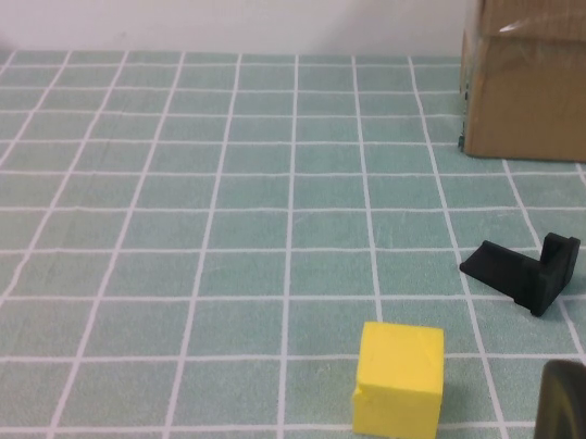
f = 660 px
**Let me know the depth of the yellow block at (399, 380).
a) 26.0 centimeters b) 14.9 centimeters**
a)

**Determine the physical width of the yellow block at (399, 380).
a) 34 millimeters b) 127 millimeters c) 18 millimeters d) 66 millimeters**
a)

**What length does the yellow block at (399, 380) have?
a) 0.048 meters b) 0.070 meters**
a)

